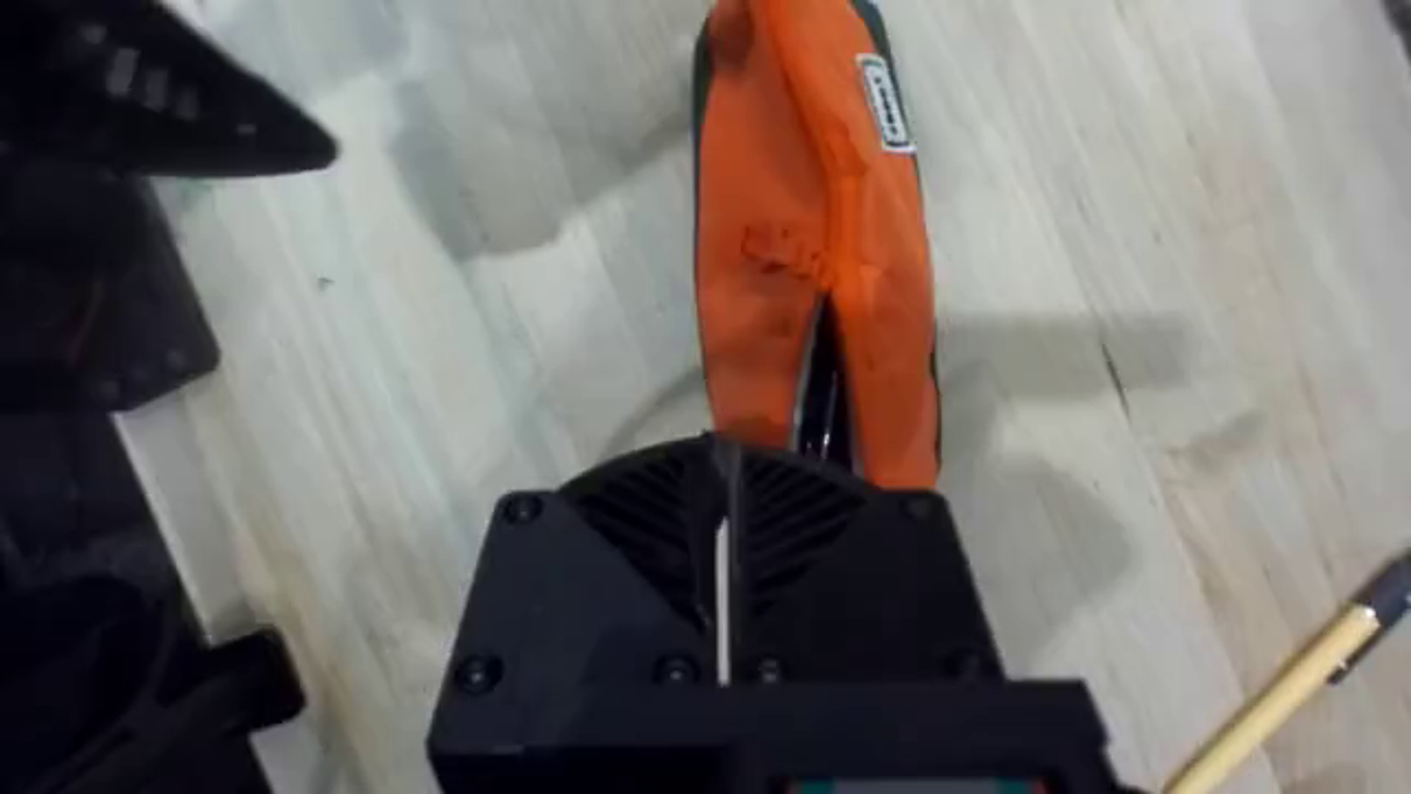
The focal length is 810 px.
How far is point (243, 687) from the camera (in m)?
0.390
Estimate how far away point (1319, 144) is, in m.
0.315
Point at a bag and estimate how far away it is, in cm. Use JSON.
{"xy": [805, 221], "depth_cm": 27.1}
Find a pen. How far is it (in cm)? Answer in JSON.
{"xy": [1301, 689], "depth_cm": 32.1}
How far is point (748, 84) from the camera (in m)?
0.300
